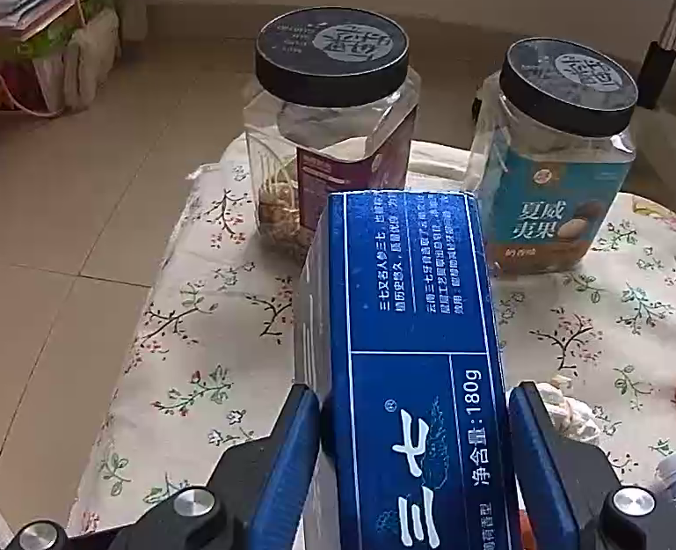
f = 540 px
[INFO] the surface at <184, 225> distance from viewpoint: 430 mm.
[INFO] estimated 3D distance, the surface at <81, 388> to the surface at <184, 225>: 324 mm.
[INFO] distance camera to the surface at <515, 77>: 303 mm.
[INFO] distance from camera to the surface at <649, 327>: 358 mm.
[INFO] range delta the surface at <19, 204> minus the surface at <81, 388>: 217 mm.
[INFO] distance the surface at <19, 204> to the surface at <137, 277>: 322 mm.
